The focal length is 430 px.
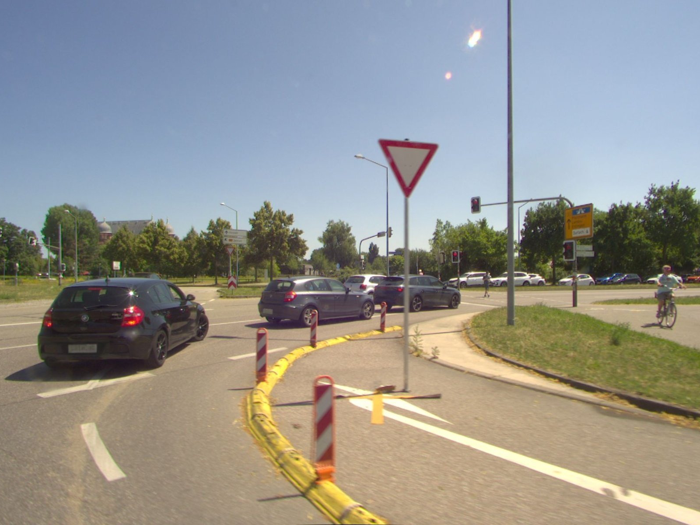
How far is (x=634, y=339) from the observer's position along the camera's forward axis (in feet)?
31.8

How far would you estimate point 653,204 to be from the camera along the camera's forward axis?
59873mm

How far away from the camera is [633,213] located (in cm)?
6264

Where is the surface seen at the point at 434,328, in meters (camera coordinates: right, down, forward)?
(2.30, 1.75, 11.74)

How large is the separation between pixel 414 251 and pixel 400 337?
4694 centimetres

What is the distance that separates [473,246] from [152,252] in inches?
1777

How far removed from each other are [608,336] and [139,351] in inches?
408

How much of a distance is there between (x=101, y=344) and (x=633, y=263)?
77552 millimetres

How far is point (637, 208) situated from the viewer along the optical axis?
63323 mm

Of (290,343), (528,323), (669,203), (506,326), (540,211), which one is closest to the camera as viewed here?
(290,343)

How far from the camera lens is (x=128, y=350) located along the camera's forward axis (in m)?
6.32

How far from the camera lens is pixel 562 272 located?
6287 cm

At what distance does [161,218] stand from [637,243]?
220ft

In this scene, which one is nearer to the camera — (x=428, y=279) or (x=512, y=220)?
(x=512, y=220)

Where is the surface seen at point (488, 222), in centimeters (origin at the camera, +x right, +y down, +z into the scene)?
(1651, -453, 5170)

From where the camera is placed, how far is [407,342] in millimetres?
9521

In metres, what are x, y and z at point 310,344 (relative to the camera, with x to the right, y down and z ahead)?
(-0.80, 1.61, 8.70)

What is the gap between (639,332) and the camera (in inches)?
471

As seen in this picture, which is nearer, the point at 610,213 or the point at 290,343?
the point at 290,343

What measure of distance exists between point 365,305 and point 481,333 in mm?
4841

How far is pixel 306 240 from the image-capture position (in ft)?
186

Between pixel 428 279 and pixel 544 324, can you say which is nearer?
pixel 544 324

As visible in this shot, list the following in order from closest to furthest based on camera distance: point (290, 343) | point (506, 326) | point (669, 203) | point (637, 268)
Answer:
point (290, 343) → point (506, 326) → point (669, 203) → point (637, 268)
